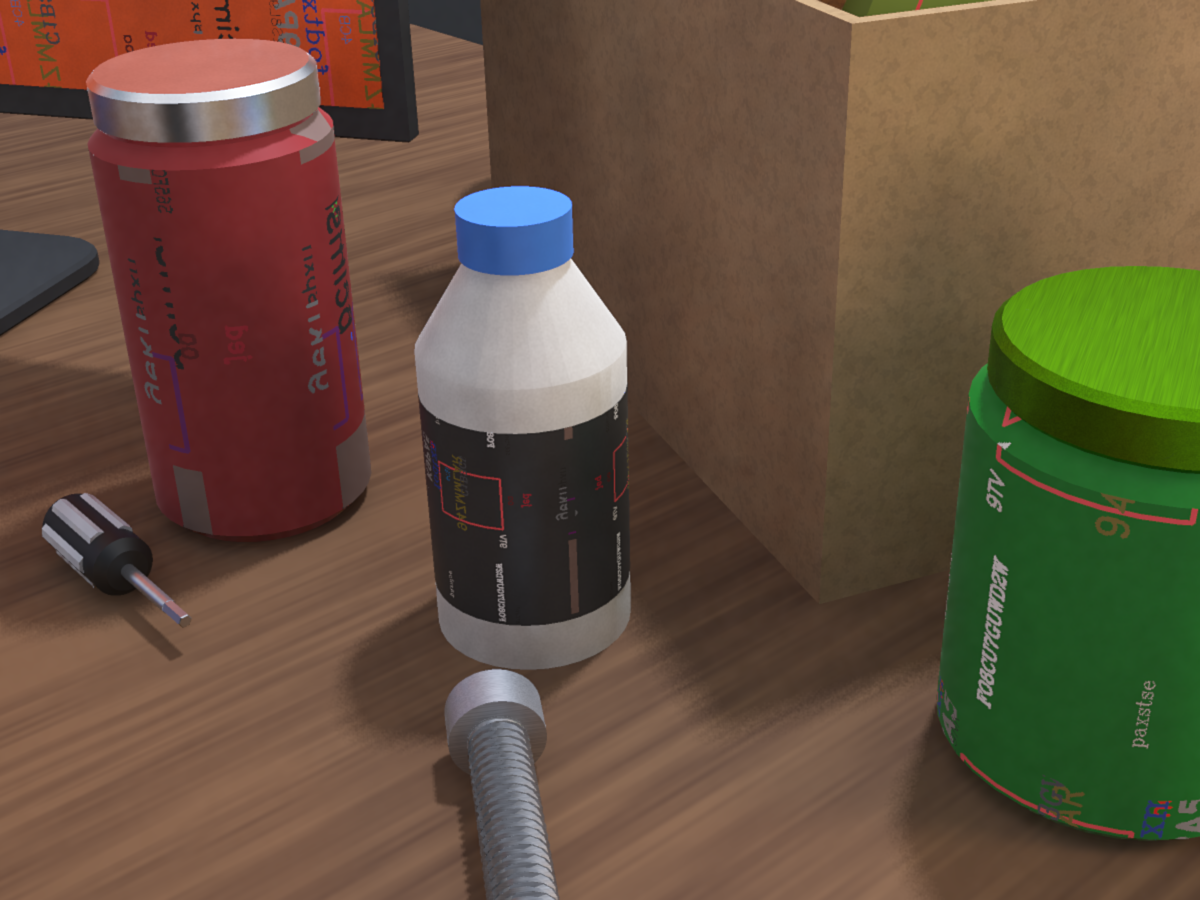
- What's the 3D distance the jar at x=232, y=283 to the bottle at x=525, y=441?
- 0.110 m
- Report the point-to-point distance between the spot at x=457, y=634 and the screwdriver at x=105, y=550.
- 0.111 m
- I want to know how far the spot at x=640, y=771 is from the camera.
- 0.384 m
